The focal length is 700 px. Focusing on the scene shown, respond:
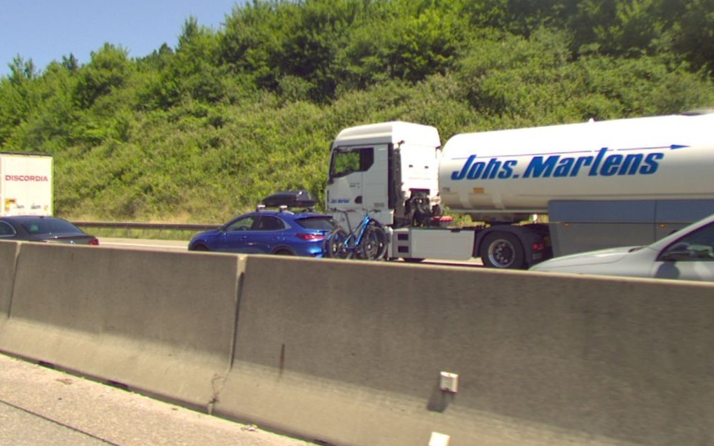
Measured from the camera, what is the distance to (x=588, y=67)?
103 feet

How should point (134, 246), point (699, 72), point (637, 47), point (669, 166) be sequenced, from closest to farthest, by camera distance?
1. point (134, 246)
2. point (669, 166)
3. point (699, 72)
4. point (637, 47)

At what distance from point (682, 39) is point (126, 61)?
4849cm

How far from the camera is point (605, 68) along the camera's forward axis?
3188cm

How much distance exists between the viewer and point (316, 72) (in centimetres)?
4383

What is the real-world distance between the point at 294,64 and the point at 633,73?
22.6 m

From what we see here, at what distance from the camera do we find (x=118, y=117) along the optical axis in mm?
48304

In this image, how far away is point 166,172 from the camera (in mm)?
41154

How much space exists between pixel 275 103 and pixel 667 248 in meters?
39.0

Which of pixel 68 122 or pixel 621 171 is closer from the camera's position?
pixel 621 171

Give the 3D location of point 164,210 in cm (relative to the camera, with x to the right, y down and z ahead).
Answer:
(-1087, -70, 3859)

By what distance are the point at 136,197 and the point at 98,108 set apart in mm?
21954

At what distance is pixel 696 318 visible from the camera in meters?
3.38

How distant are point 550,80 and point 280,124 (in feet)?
50.9

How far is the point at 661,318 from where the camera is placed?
3449mm

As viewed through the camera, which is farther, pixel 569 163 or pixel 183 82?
pixel 183 82

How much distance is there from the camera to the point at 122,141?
48478mm

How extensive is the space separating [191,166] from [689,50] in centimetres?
2607

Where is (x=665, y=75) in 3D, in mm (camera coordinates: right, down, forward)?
(12739, -6000, 30004)

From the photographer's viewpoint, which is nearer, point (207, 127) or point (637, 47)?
point (637, 47)

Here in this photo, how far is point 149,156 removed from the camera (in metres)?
44.6

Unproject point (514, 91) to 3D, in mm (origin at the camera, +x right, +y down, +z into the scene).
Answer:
(6977, -5739, 31650)

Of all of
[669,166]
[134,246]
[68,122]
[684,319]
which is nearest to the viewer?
[684,319]
